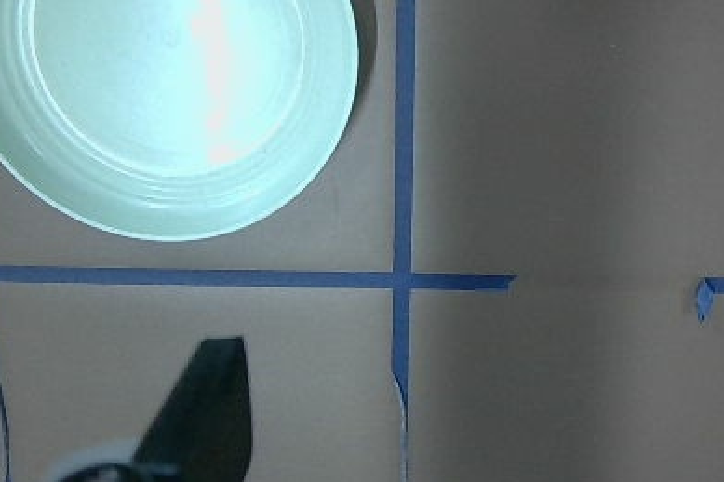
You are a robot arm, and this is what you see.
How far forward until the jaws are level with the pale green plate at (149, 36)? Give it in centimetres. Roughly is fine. 29 cm
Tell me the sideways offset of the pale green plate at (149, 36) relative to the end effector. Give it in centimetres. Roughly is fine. 17 cm to the left
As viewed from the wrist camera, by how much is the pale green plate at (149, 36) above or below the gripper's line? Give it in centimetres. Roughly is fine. 3 cm up
